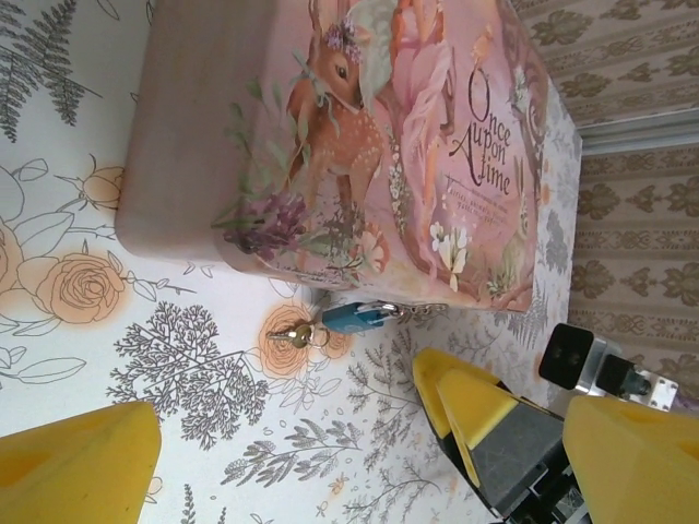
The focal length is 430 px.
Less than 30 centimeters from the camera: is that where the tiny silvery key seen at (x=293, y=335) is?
yes
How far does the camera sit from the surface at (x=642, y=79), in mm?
618
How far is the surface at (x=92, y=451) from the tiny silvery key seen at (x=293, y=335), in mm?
167
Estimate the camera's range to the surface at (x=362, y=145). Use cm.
14.6
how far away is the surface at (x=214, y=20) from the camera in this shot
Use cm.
13.5
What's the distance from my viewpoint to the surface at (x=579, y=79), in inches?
25.2
